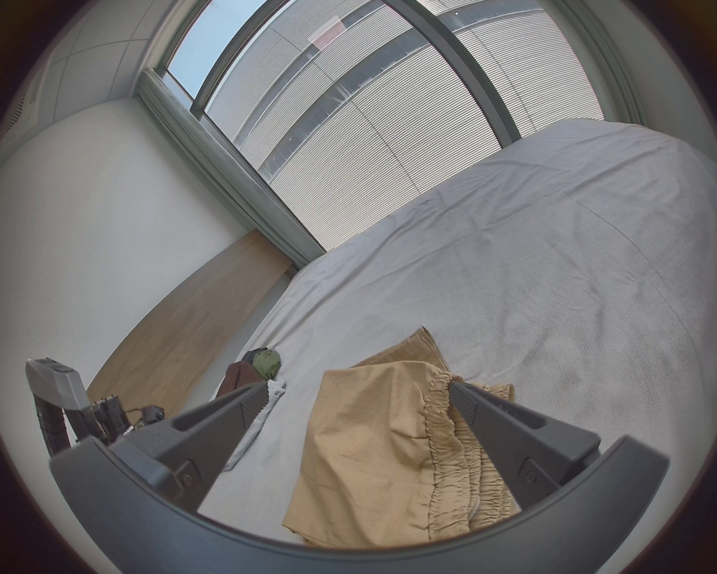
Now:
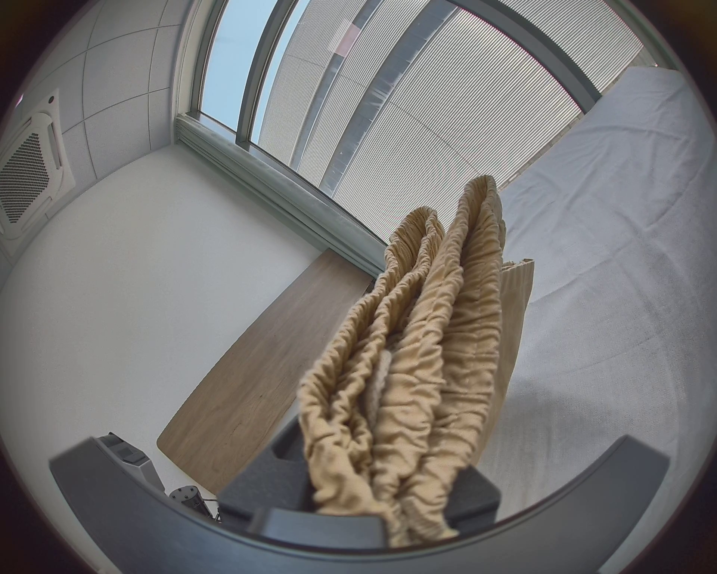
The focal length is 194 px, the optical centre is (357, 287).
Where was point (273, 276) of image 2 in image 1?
[198, 247]
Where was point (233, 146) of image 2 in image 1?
[186, 113]
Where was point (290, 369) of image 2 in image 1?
[206, 335]
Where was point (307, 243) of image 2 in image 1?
[236, 220]
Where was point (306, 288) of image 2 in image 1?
[228, 262]
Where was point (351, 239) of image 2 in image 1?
[277, 222]
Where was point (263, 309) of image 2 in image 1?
[186, 277]
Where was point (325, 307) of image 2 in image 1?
[245, 282]
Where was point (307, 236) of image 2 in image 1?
[237, 214]
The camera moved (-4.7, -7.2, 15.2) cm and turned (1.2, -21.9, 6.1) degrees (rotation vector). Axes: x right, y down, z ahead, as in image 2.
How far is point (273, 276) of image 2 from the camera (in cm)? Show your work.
In image 1: (198, 247)
Lens distortion: too large to triangulate
Depth ≈ 112.6 cm
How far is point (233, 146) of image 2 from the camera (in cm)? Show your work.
In image 1: (186, 113)
Lens distortion: too large to triangulate
Depth ≈ 107.9 cm
